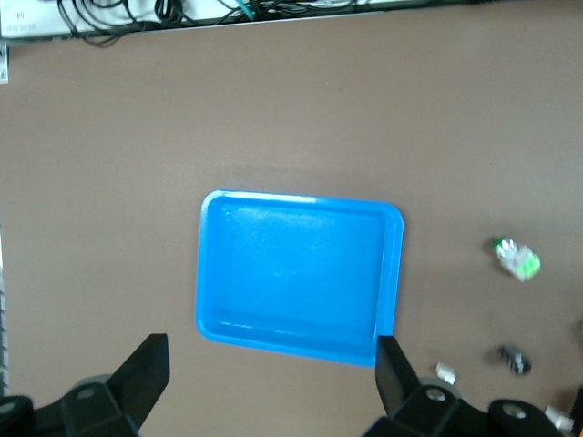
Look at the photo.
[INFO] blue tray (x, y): 211,274
